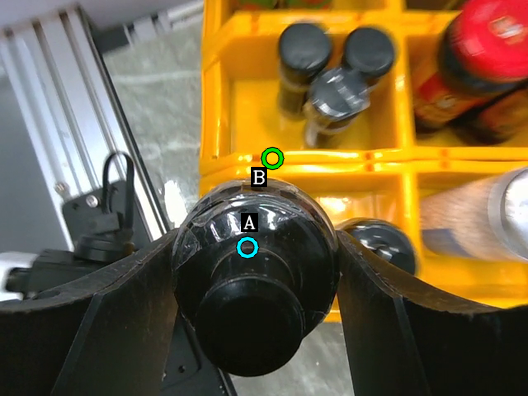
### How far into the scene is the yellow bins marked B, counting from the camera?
Around 253mm.

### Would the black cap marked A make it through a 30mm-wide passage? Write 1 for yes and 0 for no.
0

